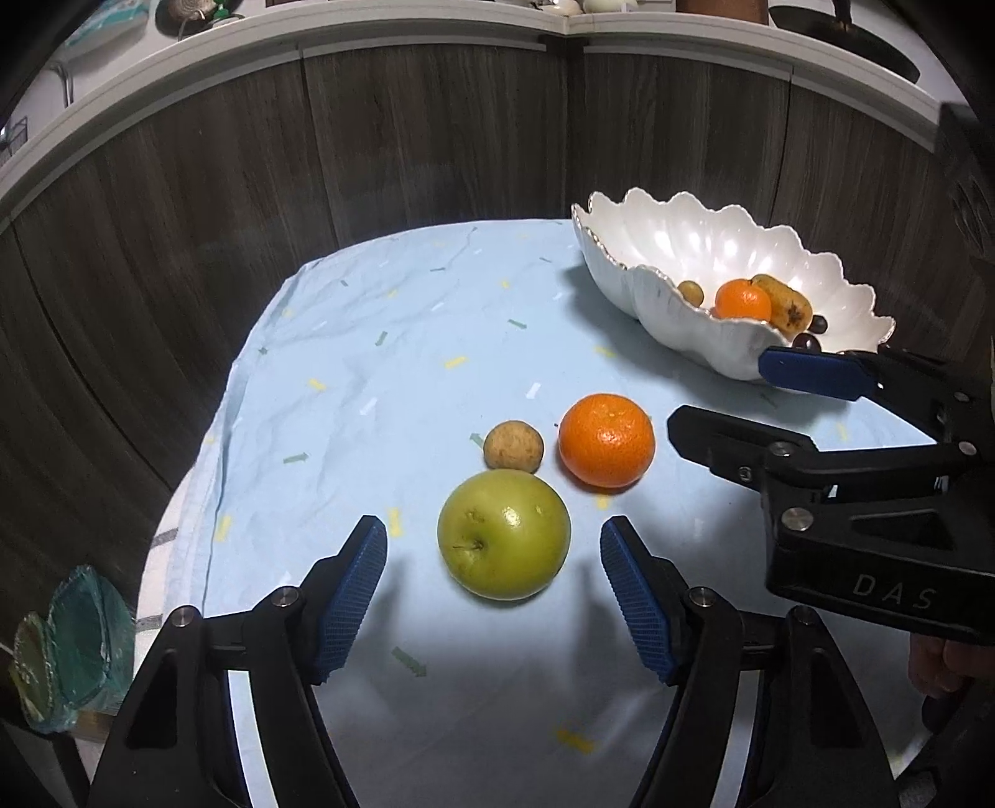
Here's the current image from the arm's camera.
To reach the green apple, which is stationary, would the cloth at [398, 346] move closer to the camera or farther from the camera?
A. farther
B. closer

B. closer

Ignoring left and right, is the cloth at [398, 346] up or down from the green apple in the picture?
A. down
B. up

B. up

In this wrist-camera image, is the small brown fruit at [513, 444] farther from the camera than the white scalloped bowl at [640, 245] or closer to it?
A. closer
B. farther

A. closer

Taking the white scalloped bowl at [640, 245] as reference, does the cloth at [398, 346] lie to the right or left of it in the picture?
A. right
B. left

B. left

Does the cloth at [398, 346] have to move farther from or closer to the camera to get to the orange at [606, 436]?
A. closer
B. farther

A. closer

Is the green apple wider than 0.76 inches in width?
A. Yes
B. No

A. Yes

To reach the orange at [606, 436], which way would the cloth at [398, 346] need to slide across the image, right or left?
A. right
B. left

A. right

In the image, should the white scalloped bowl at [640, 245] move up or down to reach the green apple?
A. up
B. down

B. down

